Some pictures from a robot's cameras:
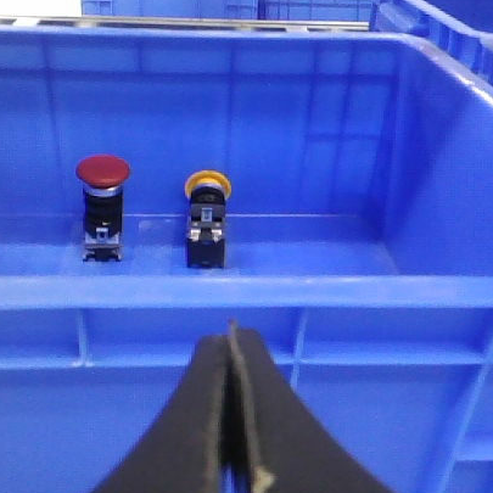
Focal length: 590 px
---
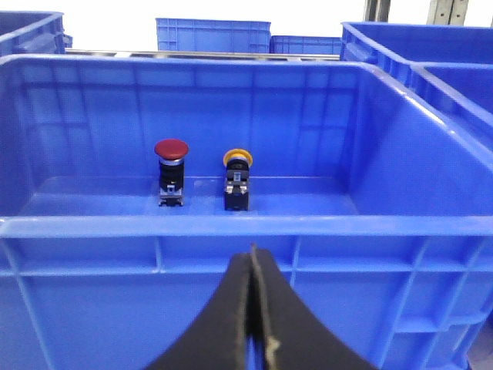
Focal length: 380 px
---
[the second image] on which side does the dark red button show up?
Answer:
left
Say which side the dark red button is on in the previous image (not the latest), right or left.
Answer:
left
